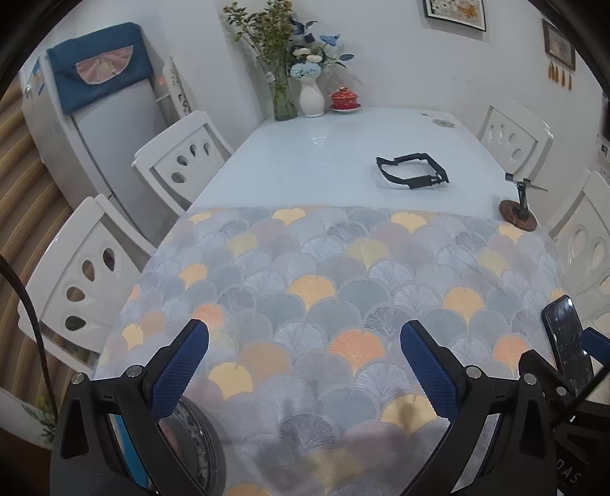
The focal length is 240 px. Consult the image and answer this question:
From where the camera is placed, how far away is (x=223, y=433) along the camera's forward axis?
18.3cm

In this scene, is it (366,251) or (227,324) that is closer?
(227,324)

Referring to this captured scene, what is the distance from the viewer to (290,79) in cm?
68.9

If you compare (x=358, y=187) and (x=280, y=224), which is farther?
(x=358, y=187)

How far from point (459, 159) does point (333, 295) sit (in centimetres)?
48.0

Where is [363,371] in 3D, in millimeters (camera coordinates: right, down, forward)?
(62, 117, 209)

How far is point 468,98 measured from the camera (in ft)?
1.965

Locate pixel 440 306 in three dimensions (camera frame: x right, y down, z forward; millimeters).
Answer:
(161, 60, 234)

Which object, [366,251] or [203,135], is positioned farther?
[203,135]

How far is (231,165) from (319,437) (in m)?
0.630

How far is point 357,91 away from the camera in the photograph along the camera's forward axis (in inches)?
28.90

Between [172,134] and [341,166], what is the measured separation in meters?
0.492

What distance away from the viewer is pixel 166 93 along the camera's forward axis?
0.678m

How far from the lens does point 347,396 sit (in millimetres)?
196

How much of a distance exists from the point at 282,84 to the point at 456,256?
2.658 feet

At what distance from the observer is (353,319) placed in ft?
0.817

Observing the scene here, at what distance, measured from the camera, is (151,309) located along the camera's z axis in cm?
30.4

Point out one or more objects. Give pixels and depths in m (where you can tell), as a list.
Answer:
- black strap (412, 176): 0.419 m
- phone stand (519, 214)
- patterned mat (313, 267): 0.306 m
- white table (324, 153): 0.537 m
- red lidded cup (345, 99): 0.690 m
